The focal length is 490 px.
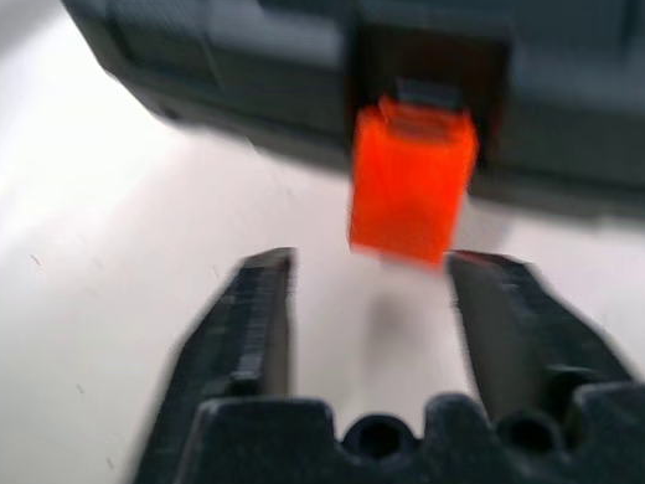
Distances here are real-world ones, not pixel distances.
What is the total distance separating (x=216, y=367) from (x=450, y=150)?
0.07 m

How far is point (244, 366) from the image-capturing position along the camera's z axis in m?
0.07

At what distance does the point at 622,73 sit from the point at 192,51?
100 mm

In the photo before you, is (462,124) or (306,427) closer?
(306,427)

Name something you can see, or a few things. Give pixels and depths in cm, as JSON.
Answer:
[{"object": "latch", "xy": [412, 186], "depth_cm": 11.3}]

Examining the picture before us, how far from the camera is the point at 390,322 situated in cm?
13.3

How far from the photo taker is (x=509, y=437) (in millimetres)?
62

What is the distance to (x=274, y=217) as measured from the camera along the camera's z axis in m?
0.15

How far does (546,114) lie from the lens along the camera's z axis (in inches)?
4.17

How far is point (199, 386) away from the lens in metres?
0.07

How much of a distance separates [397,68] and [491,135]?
0.03m

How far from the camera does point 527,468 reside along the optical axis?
0.05 meters

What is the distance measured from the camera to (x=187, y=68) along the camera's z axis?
0.14 meters

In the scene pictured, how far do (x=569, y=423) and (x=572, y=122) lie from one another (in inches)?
2.74

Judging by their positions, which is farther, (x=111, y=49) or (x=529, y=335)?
(x=111, y=49)

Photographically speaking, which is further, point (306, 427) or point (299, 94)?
point (299, 94)

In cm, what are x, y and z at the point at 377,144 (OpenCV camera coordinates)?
(1.3, -2.2, 11.1)

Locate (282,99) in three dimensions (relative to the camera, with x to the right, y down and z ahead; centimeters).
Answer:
(-1.0, -3.7, 13.0)
